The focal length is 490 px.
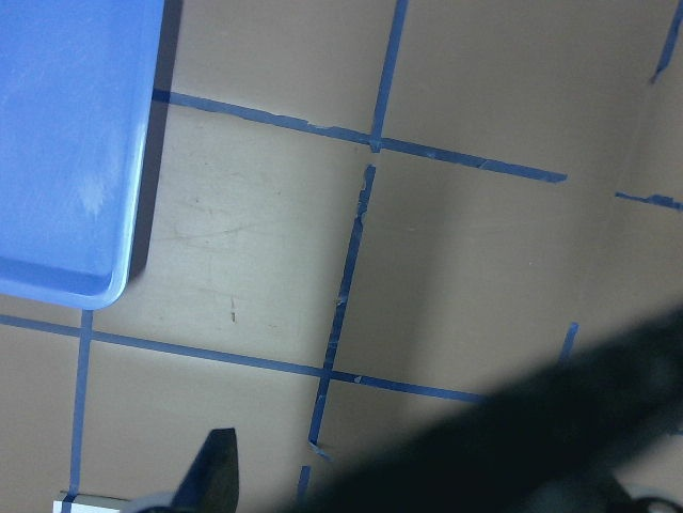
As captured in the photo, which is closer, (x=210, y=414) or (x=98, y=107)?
(x=98, y=107)

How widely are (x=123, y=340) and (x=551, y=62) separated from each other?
1.569 feet

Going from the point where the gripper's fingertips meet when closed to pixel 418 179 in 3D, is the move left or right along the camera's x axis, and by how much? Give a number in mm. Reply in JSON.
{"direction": "right", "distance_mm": 57}

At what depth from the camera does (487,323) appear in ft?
1.651

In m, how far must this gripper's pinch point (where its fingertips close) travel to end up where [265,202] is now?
0.330

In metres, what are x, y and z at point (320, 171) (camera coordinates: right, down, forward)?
(-0.022, -0.080, 0.454)

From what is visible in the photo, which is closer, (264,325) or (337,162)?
(337,162)

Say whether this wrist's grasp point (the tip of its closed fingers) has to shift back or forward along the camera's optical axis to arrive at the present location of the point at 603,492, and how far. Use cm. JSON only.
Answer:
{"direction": "back", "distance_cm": 5.0}

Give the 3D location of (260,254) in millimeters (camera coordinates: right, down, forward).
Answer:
(-80, -3, 472)

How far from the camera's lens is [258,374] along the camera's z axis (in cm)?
50.5

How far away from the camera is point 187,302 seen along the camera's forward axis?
0.481 metres

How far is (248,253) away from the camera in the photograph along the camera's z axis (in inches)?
18.55

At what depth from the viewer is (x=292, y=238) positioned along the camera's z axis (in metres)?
0.470

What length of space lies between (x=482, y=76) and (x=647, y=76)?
0.152m

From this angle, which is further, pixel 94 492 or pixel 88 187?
pixel 94 492

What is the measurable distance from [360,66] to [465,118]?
10.6 centimetres

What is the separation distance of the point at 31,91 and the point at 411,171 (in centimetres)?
33.8

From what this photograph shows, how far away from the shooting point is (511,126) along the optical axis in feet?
1.487

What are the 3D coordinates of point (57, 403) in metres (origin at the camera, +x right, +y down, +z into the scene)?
(-0.292, 0.147, 0.501)

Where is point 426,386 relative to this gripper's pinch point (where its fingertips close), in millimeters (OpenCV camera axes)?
(73, 76, 358)

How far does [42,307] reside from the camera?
474 millimetres

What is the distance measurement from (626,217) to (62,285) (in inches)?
21.07

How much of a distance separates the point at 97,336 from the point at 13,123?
206 mm

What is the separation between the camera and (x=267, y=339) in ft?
1.624

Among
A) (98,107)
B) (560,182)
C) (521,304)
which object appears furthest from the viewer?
(521,304)

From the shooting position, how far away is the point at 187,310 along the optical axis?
19.00 inches

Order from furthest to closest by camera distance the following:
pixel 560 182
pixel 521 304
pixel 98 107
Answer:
pixel 521 304 > pixel 560 182 > pixel 98 107
